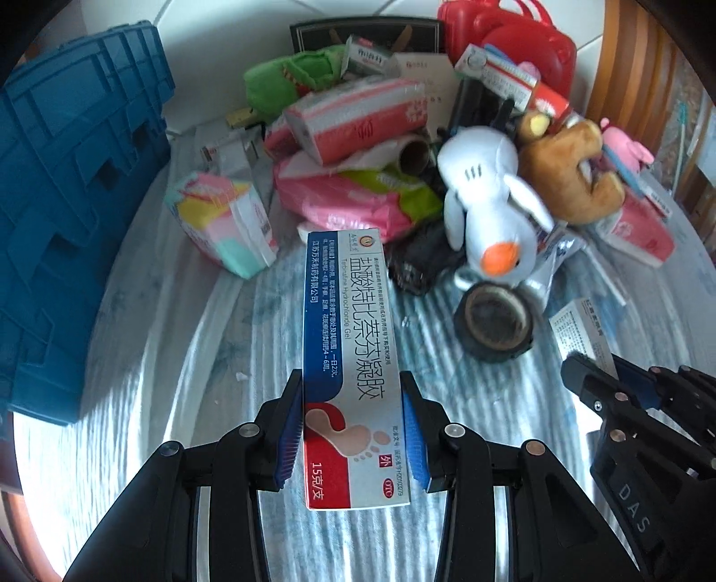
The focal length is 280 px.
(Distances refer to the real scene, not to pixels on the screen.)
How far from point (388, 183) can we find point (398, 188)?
0.012 meters

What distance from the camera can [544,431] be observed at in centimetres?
13.5

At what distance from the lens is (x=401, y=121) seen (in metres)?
0.207

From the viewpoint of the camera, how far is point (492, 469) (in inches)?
2.39

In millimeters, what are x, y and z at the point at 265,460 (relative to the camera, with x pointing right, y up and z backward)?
(-25, -43, -66)

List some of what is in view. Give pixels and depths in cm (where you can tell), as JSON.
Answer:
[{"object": "striped cloth", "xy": [178, 358], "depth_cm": 17.8}, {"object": "ointment box", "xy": [581, 326]}, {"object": "blue crate", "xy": [67, 201]}, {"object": "long gel box", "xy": [347, 358], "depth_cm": 10.6}]

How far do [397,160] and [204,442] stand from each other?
0.278 metres

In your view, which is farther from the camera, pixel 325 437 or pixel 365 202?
pixel 365 202

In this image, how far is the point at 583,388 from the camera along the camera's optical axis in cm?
9.7

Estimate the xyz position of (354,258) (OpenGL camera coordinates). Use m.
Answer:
(0.001, 0.022, -0.130)

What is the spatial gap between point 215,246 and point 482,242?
0.597 ft

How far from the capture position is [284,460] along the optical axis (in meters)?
0.071

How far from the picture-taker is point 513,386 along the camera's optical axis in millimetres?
154

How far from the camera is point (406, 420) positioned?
3.61 inches

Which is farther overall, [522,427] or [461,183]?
[461,183]

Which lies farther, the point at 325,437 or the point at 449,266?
the point at 449,266

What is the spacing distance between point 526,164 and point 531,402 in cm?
19.4

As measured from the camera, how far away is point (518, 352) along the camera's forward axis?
0.511 ft
